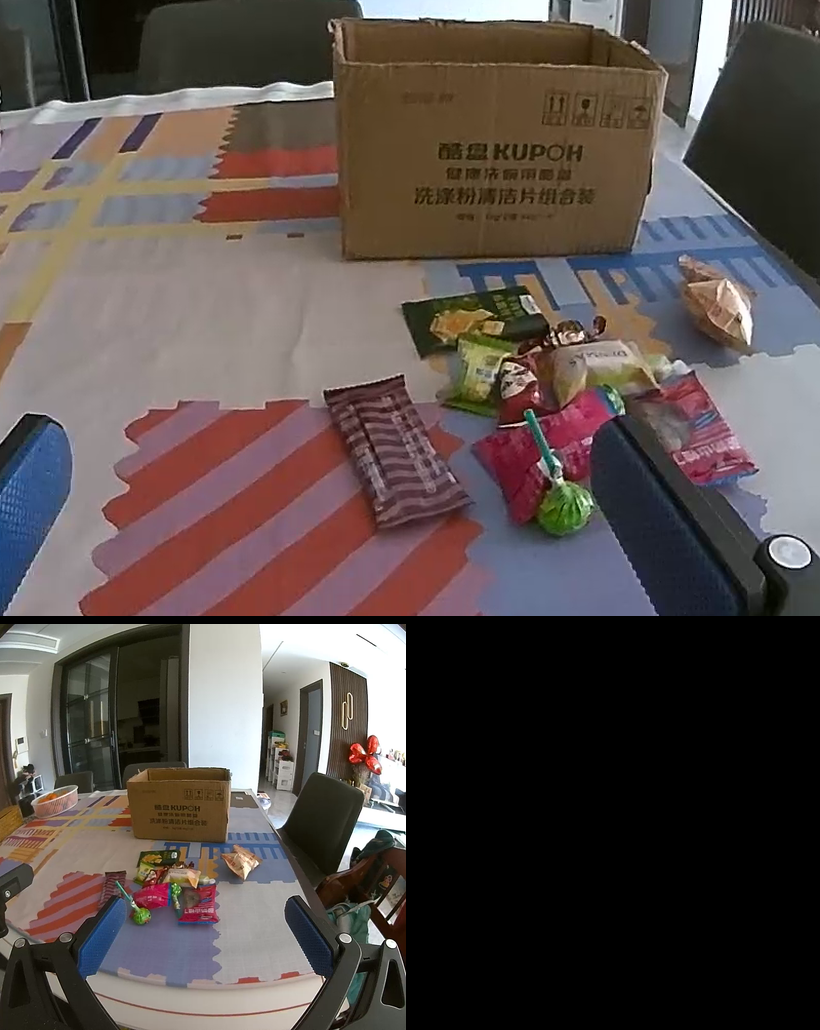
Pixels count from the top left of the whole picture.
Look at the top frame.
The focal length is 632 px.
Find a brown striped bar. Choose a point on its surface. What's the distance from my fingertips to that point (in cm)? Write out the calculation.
Where the fingertips would meet: at (328, 405), depth ≈ 13.1 cm
Brown striped bar: at (398, 455), depth ≈ 29.8 cm
Forward = object depth - fingertip depth = 29.8 - 13.1 = 16.7 cm
Right of the fingertips ≈ 3.4 cm
Down from the fingertips ≈ 7.1 cm
Total distance = √(forward² + right² + down²) = √(16.7² + 3.4² + 7.1²) = 18.5 cm
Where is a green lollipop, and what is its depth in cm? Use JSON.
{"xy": [561, 502], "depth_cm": 24.9}
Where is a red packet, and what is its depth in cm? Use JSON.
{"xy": [695, 441], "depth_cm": 27.4}
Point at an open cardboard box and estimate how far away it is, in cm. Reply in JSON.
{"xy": [495, 149], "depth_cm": 41.3}
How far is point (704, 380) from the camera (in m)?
0.332
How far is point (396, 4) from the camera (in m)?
1.537
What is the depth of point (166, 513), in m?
0.279
